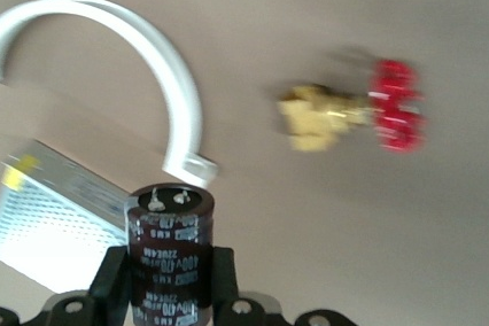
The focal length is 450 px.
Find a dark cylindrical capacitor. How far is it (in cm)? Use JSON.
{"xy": [168, 258], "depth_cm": 14.0}
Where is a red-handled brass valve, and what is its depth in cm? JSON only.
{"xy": [359, 108], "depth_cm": 25.2}
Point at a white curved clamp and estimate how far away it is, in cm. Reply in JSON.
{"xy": [161, 54], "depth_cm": 27.1}
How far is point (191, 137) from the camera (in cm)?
29.6
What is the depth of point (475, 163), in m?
0.272
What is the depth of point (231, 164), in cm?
31.6
